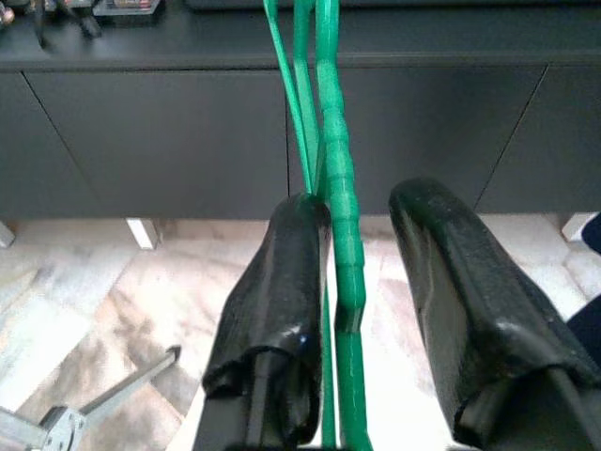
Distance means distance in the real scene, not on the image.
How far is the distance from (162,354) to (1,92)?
547mm

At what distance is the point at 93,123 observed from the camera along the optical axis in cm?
61.3

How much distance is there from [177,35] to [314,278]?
0.63m

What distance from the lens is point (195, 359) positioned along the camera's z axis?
82.7cm

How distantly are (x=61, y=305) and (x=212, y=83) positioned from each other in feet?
2.29

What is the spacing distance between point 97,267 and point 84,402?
13.33 inches

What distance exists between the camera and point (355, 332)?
0.262ft

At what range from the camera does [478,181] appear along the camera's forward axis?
71.8 centimetres

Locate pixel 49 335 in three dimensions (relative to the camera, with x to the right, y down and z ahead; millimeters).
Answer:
(-574, 261, 863)

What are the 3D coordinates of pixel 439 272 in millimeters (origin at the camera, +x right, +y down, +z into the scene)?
(25, 9, 69)

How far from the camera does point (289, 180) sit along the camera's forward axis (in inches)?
27.71

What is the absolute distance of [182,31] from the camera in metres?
0.59

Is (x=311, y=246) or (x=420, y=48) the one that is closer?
(x=311, y=246)

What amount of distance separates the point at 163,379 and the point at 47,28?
2.210 feet

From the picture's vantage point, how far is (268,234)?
8.3 centimetres

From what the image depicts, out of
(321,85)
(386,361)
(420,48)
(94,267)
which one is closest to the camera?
(321,85)

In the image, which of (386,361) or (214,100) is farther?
(386,361)

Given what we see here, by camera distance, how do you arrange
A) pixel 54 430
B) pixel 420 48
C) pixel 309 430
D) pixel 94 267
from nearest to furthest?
pixel 309 430, pixel 54 430, pixel 420 48, pixel 94 267

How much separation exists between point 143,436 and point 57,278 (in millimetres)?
473

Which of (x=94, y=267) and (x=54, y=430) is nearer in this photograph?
(x=54, y=430)

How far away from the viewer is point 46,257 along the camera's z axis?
3.292 feet

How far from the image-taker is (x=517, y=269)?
0.213ft

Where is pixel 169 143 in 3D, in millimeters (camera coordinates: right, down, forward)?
(-223, -130, 642)
